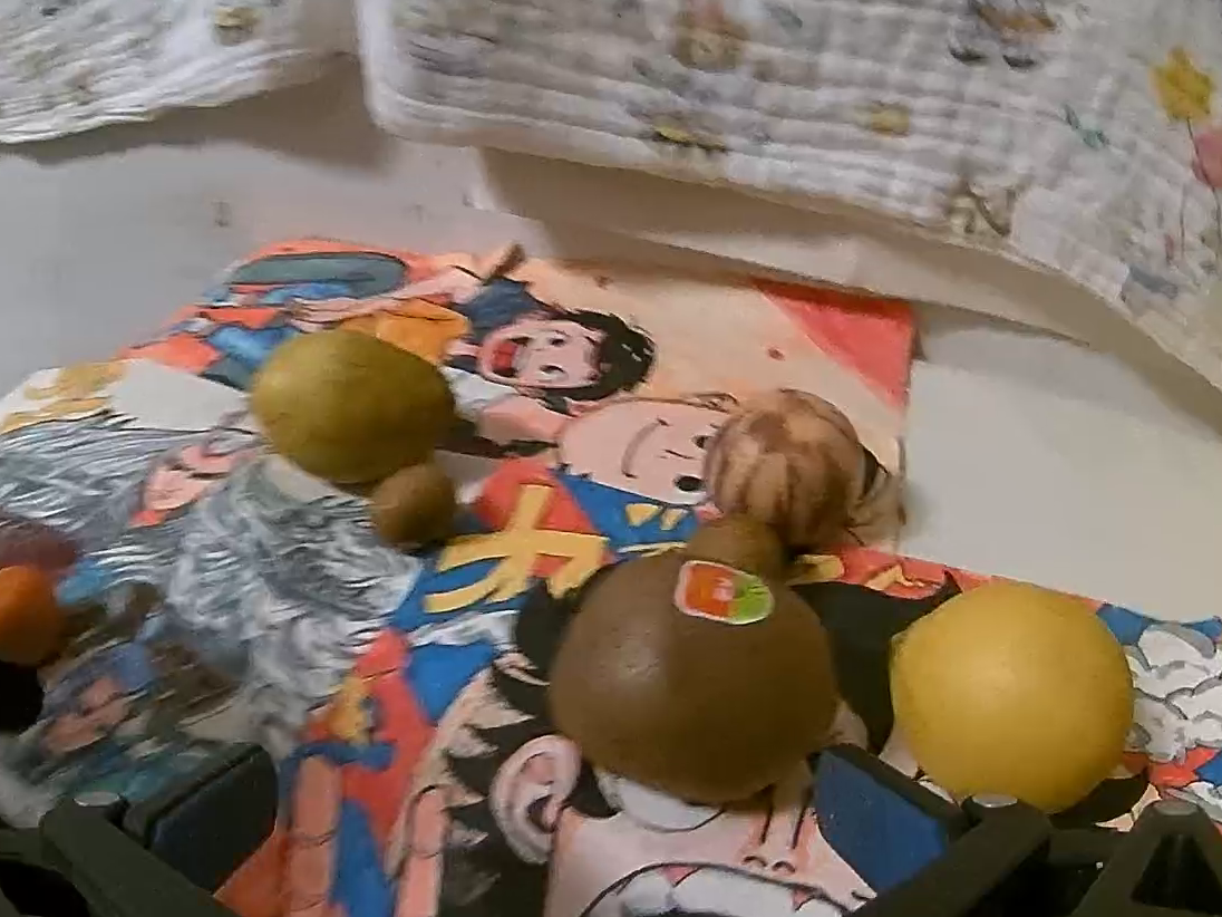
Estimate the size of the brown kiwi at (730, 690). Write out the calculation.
Real size ≈ 6.4 cm
Opposite edges: (568, 632), (830, 727)
Size in pixels = √((830 - 568)² + (727 - 632)²) = 279 px
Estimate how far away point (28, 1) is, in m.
0.400
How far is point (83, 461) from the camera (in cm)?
29.9
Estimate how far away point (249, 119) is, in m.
0.423
